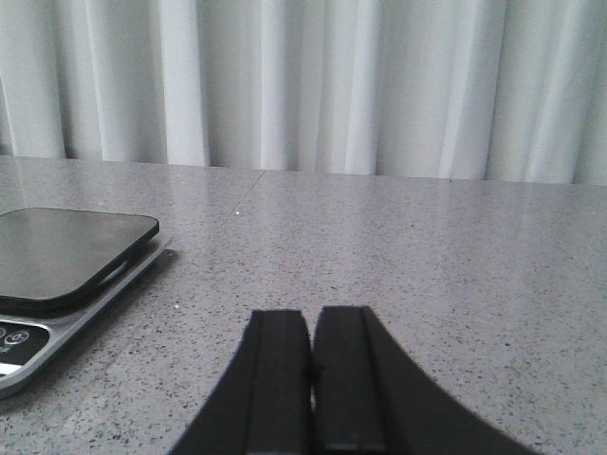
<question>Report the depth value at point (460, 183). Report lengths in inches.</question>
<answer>Approximately 27 in.</answer>
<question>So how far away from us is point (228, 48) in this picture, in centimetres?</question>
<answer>Approximately 72 cm.</answer>
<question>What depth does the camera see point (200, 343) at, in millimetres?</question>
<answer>Approximately 300 mm.</answer>
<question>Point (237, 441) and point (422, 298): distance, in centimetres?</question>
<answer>Approximately 31 cm.</answer>
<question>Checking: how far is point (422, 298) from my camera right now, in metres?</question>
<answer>Approximately 0.36 m.</answer>
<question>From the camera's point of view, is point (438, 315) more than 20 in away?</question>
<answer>No.</answer>
